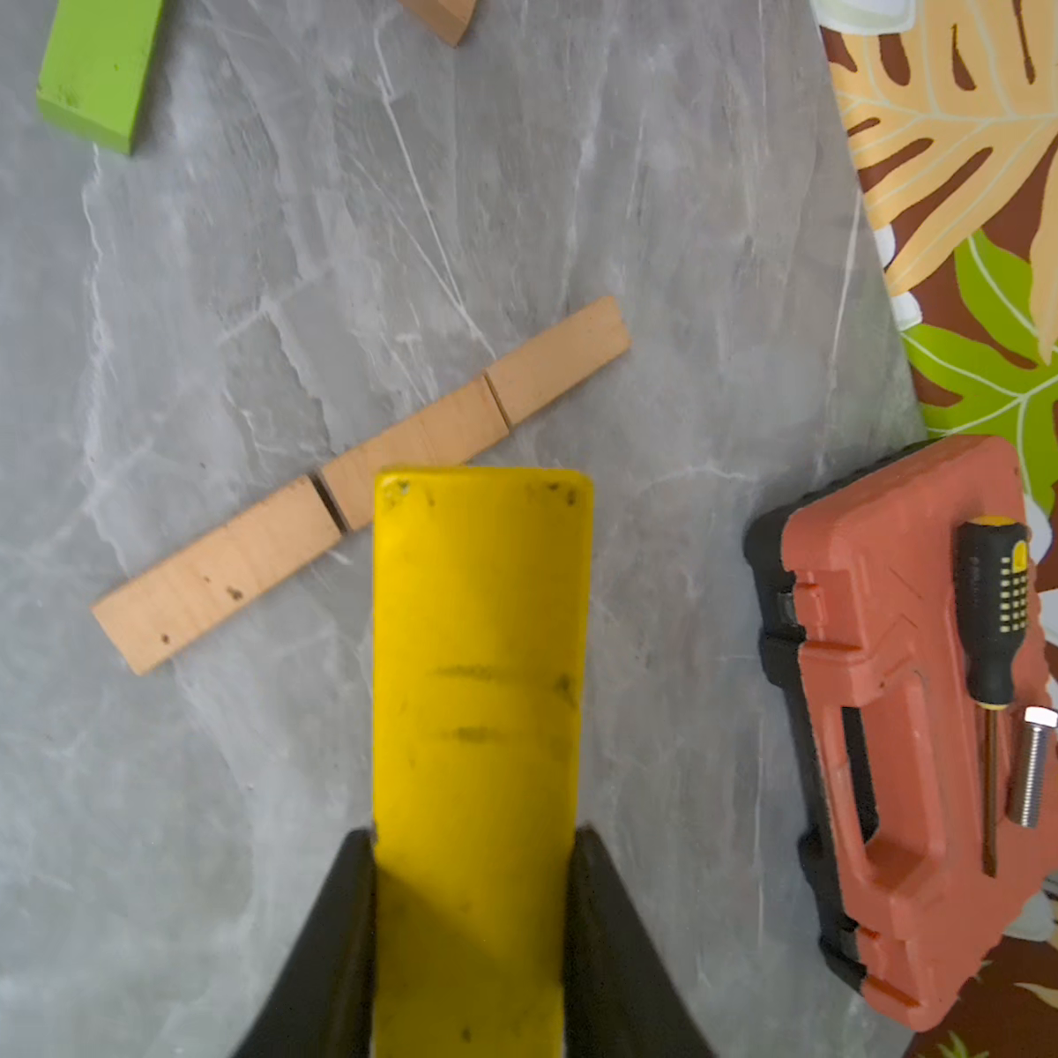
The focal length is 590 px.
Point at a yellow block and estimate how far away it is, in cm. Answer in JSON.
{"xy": [480, 538], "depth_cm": 7.7}
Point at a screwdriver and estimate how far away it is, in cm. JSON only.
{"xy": [992, 553], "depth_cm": 29.5}
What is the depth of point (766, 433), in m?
0.34
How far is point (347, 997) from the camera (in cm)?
6.8
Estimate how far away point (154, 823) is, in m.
0.20
